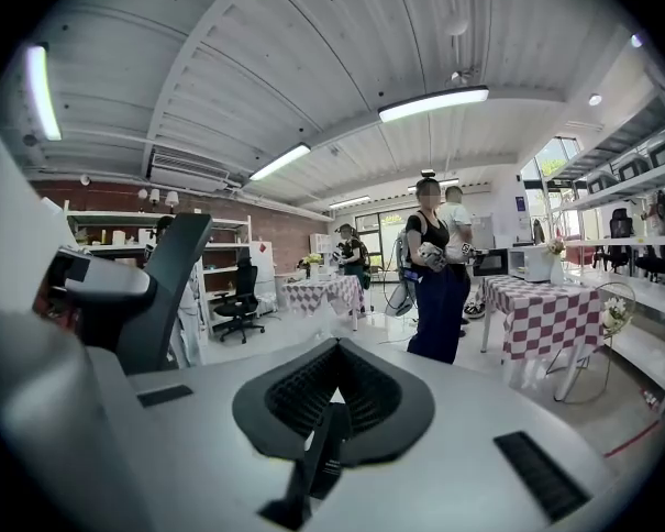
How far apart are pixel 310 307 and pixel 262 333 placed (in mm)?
1220

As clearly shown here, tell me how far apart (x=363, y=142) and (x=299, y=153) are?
1153 millimetres

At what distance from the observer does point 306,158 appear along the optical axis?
272.9 centimetres

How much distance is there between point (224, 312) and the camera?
79.54 inches

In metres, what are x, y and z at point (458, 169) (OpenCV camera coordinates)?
(2.657, -2.027, 2.658)

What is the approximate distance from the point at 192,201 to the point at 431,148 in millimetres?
4674

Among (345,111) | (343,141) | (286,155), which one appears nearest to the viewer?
(345,111)

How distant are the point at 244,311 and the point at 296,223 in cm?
354.5

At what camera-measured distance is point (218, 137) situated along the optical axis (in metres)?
1.76

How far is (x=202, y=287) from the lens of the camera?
2250mm

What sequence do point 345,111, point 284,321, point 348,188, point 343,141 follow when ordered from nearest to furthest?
point 345,111 < point 343,141 < point 284,321 < point 348,188

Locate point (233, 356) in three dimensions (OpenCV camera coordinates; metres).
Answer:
(-1.180, 1.081, 1.692)

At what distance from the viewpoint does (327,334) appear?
5.475ft

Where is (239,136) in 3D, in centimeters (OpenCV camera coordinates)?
(-137.7, -185.7, 186.2)

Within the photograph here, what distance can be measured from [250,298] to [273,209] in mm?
2841

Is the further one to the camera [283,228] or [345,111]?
[283,228]

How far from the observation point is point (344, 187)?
4013 mm

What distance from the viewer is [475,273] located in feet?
4.02

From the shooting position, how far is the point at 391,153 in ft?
8.68

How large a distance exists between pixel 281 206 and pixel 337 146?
229.6 centimetres

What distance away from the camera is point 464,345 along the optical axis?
1421 millimetres

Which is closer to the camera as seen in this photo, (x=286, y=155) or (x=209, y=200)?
(x=286, y=155)

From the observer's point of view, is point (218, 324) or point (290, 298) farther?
point (218, 324)
